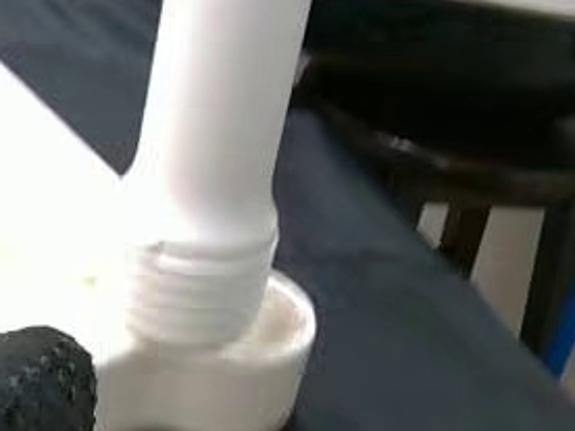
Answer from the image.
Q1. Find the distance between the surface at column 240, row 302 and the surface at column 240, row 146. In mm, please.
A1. Approximately 53 mm.

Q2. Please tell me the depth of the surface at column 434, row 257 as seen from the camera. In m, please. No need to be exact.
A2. The depth is 0.45 m.

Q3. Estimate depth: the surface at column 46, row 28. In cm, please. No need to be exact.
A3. About 63 cm from the camera.

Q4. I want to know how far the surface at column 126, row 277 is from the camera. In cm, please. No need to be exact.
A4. Looks like 27 cm.

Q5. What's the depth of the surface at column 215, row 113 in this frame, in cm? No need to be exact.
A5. Approximately 24 cm.

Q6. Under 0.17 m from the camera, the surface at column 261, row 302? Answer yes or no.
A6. No.

